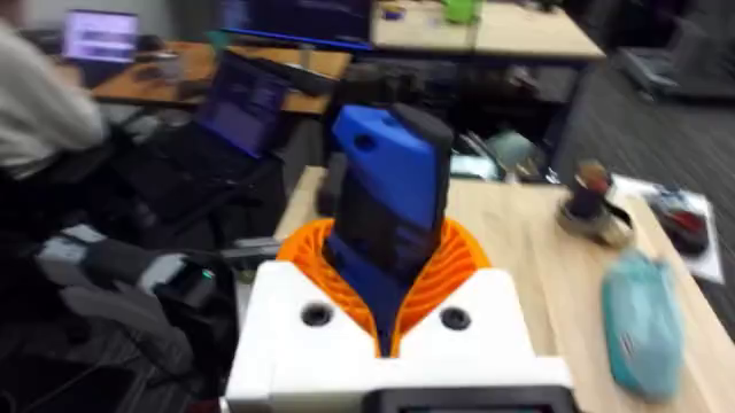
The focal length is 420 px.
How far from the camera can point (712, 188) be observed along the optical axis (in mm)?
2320

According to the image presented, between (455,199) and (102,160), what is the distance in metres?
1.16

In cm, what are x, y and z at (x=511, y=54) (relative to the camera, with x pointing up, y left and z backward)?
(71.2, -67.6, -204.1)

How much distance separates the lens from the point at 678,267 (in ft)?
2.47

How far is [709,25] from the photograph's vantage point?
10.219 ft

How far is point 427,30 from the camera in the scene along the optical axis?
7.495ft

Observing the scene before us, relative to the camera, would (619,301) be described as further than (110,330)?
No

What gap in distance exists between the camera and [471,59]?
2074 millimetres

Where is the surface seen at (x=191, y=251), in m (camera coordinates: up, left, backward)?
(-0.062, 0.220, -0.510)

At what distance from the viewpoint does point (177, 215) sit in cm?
87.9

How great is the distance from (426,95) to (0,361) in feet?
8.17

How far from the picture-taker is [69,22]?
1723mm

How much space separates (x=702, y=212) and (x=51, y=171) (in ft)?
6.45

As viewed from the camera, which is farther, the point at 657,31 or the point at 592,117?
the point at 657,31

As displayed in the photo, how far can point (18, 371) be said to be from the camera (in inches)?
58.49

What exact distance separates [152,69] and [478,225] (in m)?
1.52

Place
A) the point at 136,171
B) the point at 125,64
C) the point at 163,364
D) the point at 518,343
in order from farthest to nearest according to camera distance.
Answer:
the point at 125,64, the point at 163,364, the point at 136,171, the point at 518,343

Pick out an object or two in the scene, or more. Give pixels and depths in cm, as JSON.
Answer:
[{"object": "blue screwdriver", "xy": [391, 185], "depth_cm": 15.0}]
